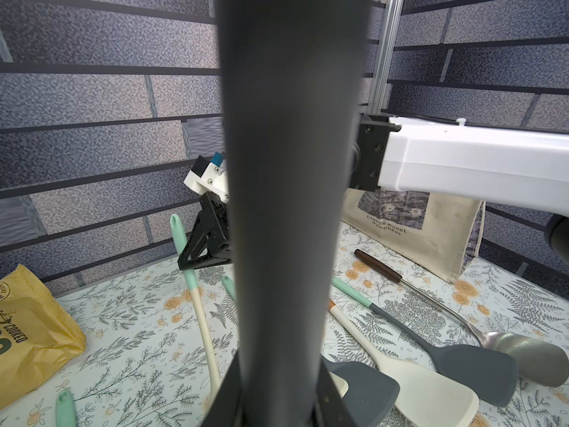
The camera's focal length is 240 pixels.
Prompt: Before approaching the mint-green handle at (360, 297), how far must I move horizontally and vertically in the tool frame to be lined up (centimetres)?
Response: 17.7 cm to the right and 27.4 cm down

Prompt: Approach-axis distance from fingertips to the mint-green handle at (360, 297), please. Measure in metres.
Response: 0.298 m

